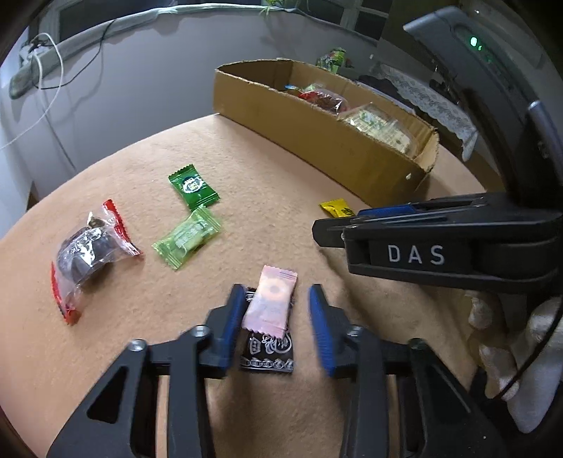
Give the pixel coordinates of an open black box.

Open black box not found

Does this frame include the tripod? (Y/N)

N

Could you estimate how far the light green candy is from the camera? Use inches. Roughly is fine. Spell it out.

Five inches

How much distance separates the camera from pixel 303,75? Use inches. Roughly is fine. Spell it out.

Eleven inches

Locate the yellow candy with one point.

335,208

Say whether the black candy located at 268,352 is located less than 3 inches from the camera that shot this. (Y/N)

N

Check whether the camera can see a pink candy. (Y/N)

Y

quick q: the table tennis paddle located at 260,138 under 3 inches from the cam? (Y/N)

Not in frame

